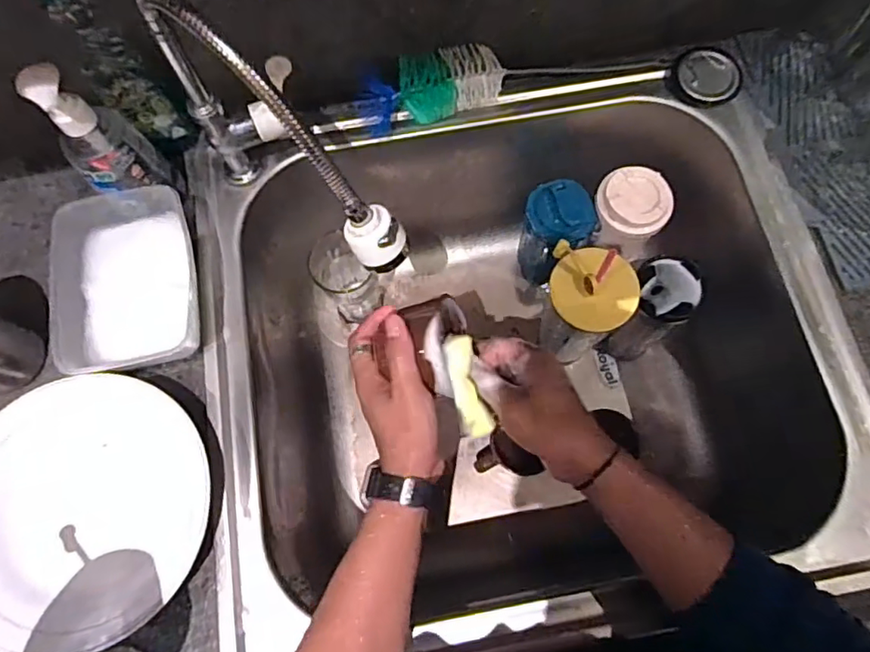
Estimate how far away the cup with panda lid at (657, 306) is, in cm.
74.4
